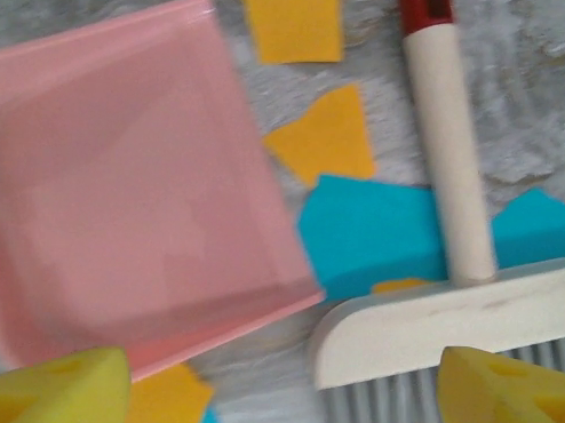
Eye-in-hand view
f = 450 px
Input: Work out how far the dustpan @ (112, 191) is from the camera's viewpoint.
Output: approximately 8in
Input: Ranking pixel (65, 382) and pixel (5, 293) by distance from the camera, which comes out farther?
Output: pixel (5, 293)
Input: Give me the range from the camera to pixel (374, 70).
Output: approximately 8in
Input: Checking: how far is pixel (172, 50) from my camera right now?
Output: approximately 8in
